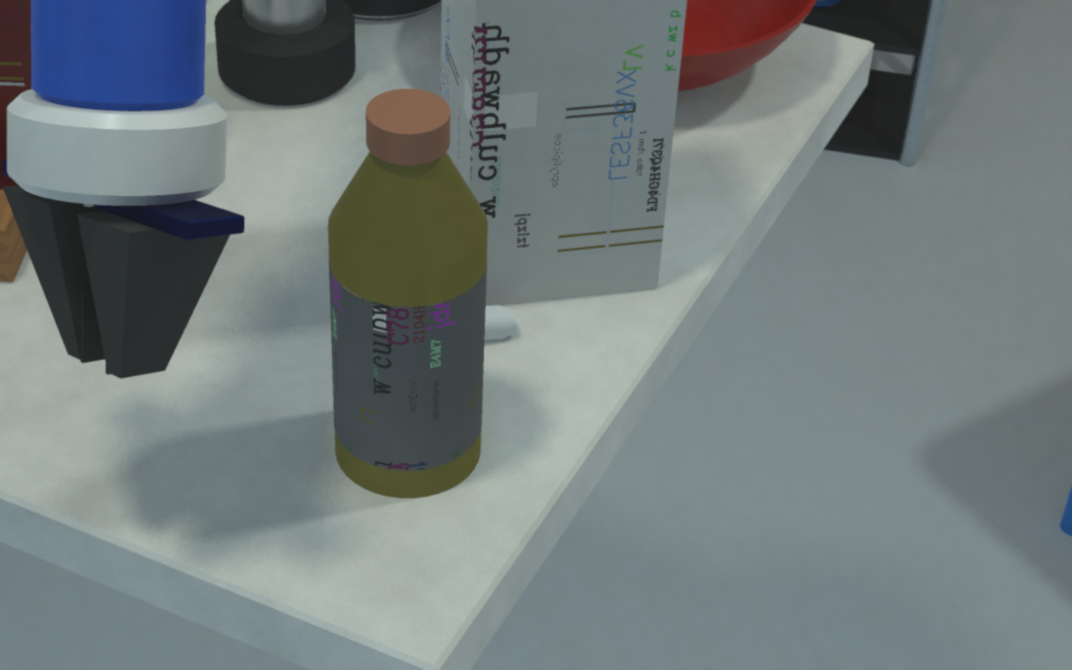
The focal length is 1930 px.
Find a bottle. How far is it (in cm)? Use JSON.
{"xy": [408, 306], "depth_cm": 70.1}
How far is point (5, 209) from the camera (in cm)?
84.9
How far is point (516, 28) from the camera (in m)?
0.771
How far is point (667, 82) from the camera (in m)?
0.804
